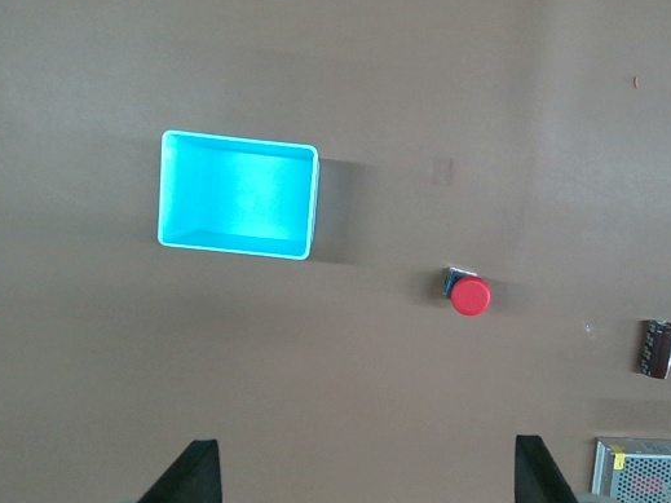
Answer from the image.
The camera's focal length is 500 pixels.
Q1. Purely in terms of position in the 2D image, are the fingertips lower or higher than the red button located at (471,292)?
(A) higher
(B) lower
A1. B

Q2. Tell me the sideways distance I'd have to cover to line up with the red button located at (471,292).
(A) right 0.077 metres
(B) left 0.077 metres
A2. A

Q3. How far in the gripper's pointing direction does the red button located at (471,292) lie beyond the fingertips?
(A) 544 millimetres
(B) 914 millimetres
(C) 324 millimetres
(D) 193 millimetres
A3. C

